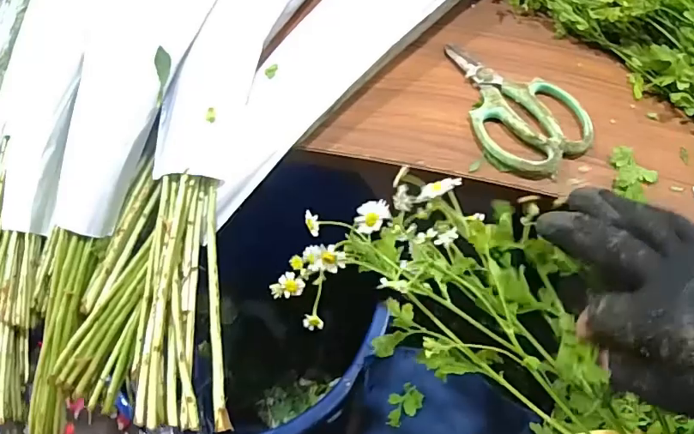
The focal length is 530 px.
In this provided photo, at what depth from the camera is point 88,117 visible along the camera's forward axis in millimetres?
391

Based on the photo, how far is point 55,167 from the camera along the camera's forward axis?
434 millimetres

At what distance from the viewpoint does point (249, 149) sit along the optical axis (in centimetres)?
42.0

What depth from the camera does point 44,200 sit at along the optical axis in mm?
435

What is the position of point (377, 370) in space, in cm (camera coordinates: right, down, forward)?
(3.2, 16.4, 54.8)

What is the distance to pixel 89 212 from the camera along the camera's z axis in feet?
1.247

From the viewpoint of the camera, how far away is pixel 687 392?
21.2 cm

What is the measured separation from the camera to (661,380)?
0.227m

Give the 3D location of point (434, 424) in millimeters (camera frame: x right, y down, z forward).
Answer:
(84, 200, 478)

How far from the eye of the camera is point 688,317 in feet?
0.694

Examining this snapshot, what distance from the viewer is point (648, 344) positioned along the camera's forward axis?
22.6 cm

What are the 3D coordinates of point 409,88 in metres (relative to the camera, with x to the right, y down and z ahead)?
(0.053, -0.116, 0.462)
